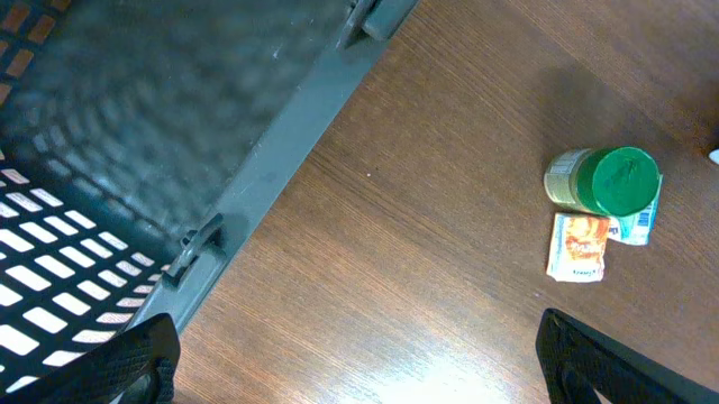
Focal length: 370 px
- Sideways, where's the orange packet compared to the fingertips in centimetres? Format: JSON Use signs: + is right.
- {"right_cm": 24.3}
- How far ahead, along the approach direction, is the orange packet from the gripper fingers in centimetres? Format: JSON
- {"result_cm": 27.5}
